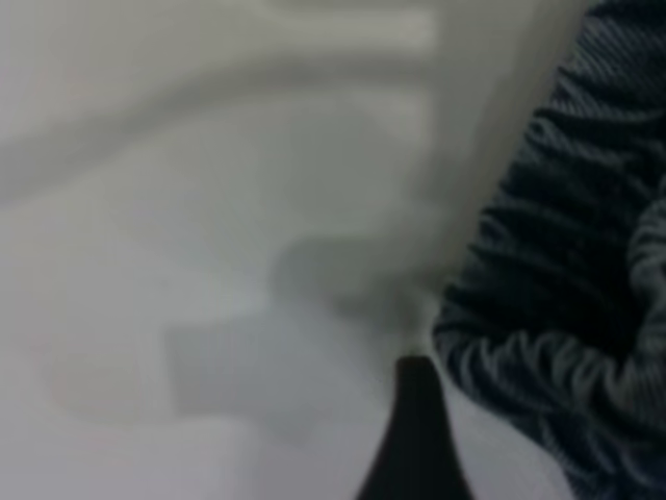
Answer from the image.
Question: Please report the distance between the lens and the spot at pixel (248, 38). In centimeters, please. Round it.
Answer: 10 cm

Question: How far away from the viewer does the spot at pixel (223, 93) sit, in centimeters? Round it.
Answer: 10 cm

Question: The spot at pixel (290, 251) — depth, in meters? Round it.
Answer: 0.11 m

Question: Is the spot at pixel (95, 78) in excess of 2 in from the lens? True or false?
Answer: True

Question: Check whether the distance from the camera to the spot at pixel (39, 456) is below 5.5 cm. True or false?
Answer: False

